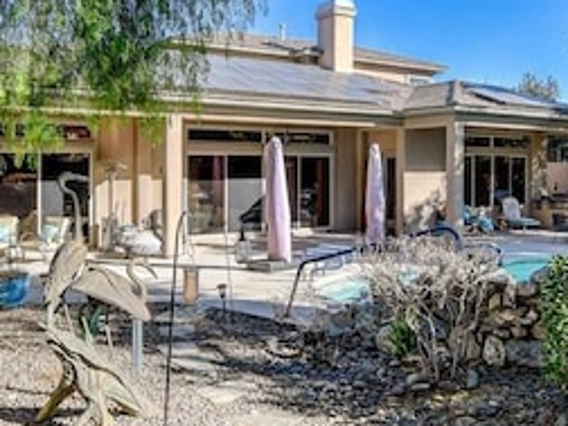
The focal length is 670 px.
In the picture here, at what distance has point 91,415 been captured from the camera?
4.87 metres

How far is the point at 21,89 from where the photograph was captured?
22.1 ft

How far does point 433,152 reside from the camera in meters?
18.1

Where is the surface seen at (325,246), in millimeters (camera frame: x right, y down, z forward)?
(1018, 741, 15383)

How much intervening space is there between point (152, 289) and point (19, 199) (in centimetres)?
586

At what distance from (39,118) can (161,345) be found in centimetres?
280

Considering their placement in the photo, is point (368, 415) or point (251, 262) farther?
point (251, 262)

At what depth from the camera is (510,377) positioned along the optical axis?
613cm

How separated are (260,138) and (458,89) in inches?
213

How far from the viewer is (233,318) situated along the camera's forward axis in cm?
907

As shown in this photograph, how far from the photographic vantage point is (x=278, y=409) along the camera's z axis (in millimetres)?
5850

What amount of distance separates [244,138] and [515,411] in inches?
503

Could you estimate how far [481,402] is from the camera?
18.7 feet

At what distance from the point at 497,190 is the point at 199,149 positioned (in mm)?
9319

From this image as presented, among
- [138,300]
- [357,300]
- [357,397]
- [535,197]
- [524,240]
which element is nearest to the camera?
[138,300]

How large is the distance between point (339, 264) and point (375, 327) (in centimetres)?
517

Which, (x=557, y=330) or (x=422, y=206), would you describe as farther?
(x=422, y=206)

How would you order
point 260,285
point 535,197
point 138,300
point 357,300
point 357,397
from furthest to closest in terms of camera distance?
point 535,197 > point 260,285 > point 357,300 > point 357,397 > point 138,300

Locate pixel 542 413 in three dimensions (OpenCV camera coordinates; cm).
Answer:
(207, 159, 526)

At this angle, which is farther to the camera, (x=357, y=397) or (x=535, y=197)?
(x=535, y=197)

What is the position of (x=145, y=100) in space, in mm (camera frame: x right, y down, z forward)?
(-1497, -1268, 7608)

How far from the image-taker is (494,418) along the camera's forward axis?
17.7ft

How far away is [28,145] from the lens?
737 cm
